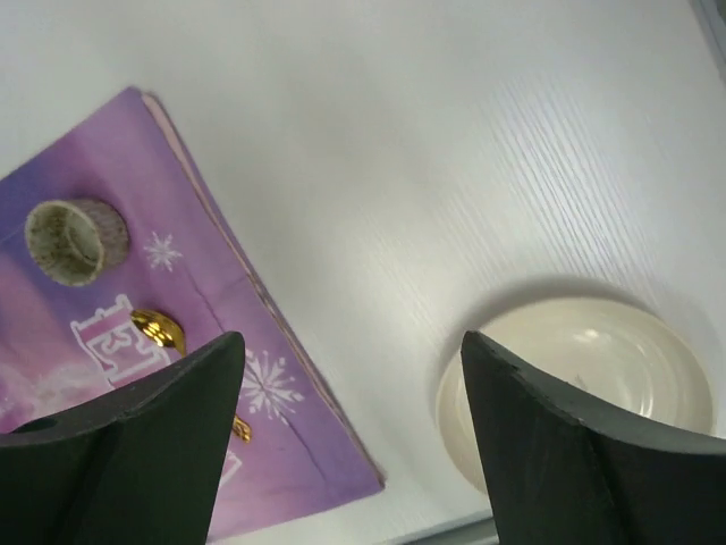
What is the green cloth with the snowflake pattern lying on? The cloth with the snowflake pattern is purple, not green, and it lies on a white surface.
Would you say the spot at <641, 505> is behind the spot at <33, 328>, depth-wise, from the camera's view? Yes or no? no
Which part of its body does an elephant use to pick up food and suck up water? An elephant uses its trunk.
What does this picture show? A robot gripper's two dark fingers are above a white surface holding a purple snowflake-patterned cloth, with a small cup and a gold spoon on it, and a cream-coloured dish to the right.
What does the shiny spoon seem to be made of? Gold-coloured metal
